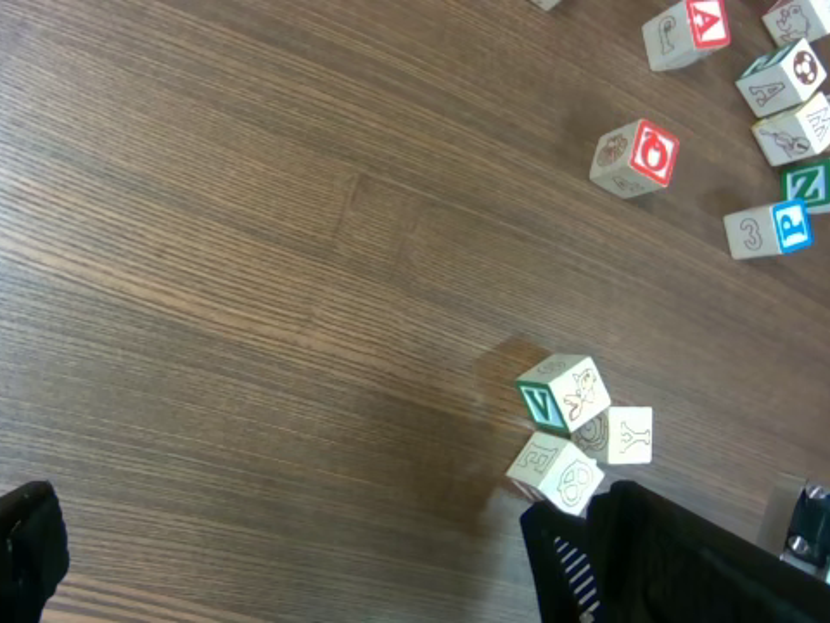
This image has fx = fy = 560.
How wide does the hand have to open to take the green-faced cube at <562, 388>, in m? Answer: About 0.040 m.
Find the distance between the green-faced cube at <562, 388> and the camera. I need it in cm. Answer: About 28.4 cm.
